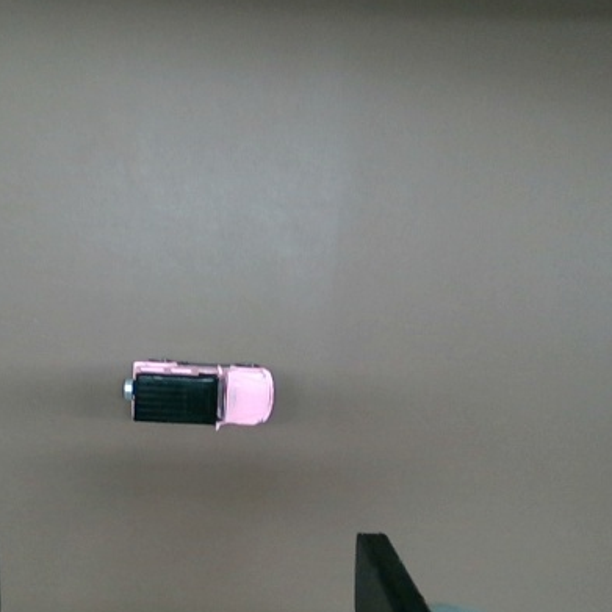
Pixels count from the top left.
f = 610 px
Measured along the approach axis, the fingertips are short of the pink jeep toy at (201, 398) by 348 millimetres.
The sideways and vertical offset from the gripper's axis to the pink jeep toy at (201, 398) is 3 millimetres left and 37 millimetres down.
